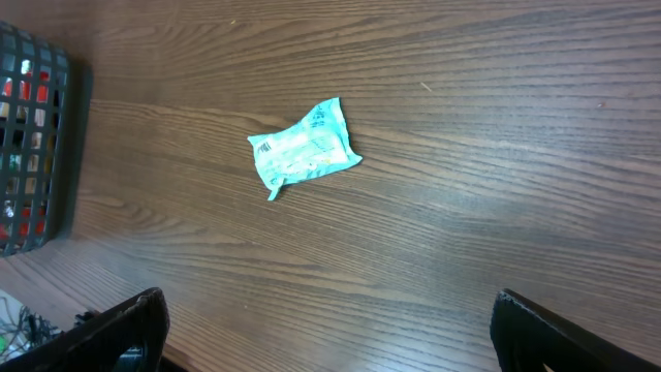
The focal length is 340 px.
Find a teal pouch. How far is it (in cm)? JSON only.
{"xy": [302, 153], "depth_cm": 36.1}
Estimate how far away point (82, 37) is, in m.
0.62
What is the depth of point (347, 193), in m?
0.38
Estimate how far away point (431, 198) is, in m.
0.34
